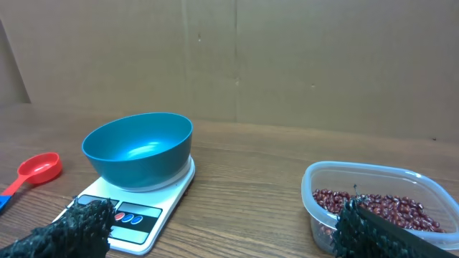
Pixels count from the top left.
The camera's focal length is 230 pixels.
(1) Suppose the planner mirrors the frame horizontally. Which side, right or left, holds the blue bowl at 136,149?
Solution: right
(2) The white scale at 145,205 lands on which side, right or left, if the image is flipped side-to-side?
Solution: right
(3) Which half, top or bottom, does the white scale at 145,205 occupy after the frame is given a three-quarter turn clockwise?
Solution: bottom
